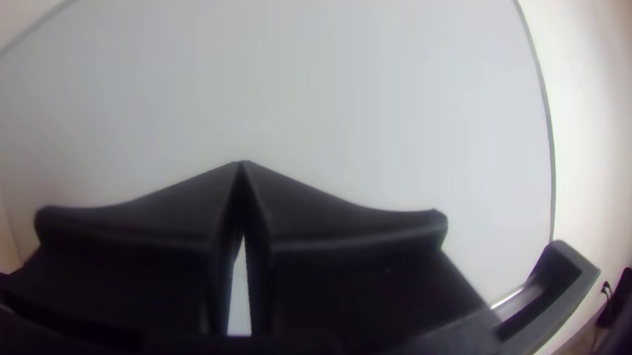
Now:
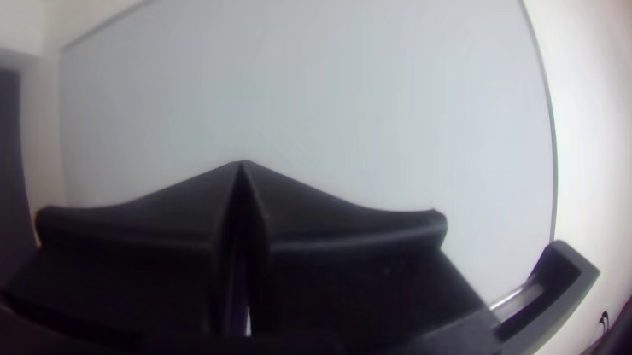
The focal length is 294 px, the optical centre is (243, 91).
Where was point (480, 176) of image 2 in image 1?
[478, 171]
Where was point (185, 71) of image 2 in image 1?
[118, 72]
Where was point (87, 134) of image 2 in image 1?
[21, 153]
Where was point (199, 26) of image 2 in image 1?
[132, 17]
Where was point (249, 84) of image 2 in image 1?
[194, 84]
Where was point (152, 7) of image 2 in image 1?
[80, 0]
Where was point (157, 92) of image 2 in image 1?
[88, 100]
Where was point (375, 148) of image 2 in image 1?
[356, 151]
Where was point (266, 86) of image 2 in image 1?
[215, 85]
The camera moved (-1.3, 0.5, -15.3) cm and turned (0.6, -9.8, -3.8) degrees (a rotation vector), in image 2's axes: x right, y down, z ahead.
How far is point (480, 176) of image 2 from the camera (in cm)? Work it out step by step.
In image 1: (478, 171)
Lens distortion: too large to triangulate
Depth by eye ≈ 53.5 cm
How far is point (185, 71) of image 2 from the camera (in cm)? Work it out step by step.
In image 1: (118, 72)
Lens distortion: too large to triangulate
Depth by eye ≈ 92.1 cm
